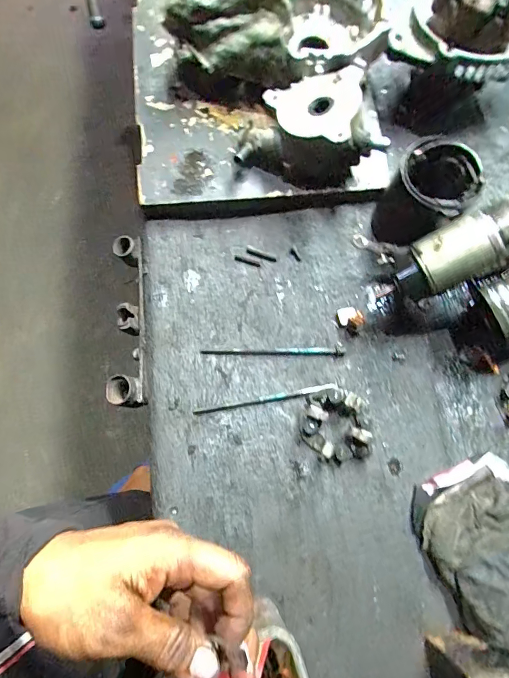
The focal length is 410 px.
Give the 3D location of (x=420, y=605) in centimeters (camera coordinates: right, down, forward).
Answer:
(14.8, 23.7, 36.7)

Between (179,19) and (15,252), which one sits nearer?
(179,19)

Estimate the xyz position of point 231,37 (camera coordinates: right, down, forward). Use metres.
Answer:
(-0.024, -0.307, 0.419)

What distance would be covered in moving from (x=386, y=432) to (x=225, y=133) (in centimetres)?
37.1

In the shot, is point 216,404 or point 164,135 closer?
point 216,404

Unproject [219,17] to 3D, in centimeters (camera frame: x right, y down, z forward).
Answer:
(-3.4, -31.8, 40.6)

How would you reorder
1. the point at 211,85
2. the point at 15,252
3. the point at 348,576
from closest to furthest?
the point at 348,576
the point at 211,85
the point at 15,252

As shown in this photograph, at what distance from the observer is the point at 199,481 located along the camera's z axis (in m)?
0.396

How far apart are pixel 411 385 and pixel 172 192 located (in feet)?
1.059

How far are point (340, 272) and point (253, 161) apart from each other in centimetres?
15.2

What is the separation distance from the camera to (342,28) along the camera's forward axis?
1.621 feet

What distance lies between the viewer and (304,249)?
0.460 meters

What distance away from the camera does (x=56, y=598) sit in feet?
0.714

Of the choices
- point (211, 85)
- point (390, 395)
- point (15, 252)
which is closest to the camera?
point (390, 395)

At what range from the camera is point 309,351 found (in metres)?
0.427

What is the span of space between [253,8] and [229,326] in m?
0.313

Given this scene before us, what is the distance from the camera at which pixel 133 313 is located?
46.0 cm

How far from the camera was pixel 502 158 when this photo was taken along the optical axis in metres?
0.493

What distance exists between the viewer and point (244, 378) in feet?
1.391

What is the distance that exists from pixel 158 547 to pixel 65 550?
0.053 meters

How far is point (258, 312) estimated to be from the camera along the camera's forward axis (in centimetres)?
44.5

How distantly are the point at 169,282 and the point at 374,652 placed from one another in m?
0.397

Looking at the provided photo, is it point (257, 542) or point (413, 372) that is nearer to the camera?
point (257, 542)
